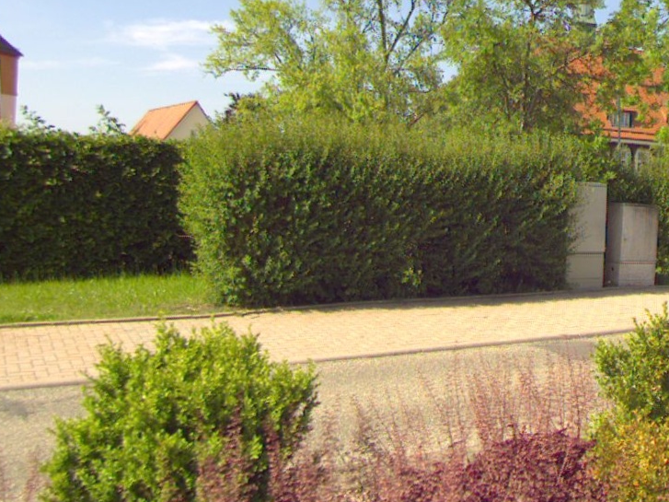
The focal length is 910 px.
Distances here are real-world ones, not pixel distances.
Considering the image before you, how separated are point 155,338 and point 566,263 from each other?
6.19 meters

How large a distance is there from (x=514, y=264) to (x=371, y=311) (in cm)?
315

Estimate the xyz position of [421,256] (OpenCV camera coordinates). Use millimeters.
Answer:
(1123, 65, 11529)

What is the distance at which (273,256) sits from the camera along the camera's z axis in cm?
1065

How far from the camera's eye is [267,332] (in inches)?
371

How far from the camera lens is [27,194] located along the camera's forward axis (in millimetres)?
13948

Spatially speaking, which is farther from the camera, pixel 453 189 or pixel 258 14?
pixel 258 14

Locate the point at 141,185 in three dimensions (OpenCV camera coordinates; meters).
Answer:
(-2.92, -0.99, 14.50)

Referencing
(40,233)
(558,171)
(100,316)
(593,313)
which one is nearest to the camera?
(100,316)

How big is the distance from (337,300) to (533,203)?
10.3 feet

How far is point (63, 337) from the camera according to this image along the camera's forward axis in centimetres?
901

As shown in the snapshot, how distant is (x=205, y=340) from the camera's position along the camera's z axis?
9.01m

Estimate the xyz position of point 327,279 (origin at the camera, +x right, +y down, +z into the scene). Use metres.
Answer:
(-0.06, 0.33, 11.24)

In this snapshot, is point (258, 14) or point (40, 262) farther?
point (258, 14)

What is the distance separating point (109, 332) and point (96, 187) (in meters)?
5.57

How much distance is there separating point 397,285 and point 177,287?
9.17 ft

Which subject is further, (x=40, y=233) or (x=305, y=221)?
(x=40, y=233)

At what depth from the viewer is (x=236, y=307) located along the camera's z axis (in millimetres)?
10449

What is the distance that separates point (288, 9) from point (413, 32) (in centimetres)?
621

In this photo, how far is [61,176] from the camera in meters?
14.1

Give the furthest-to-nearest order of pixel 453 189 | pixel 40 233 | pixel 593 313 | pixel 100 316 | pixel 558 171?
pixel 40 233 → pixel 558 171 → pixel 453 189 → pixel 593 313 → pixel 100 316

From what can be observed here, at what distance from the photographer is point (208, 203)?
1050 cm

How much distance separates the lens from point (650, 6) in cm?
2134
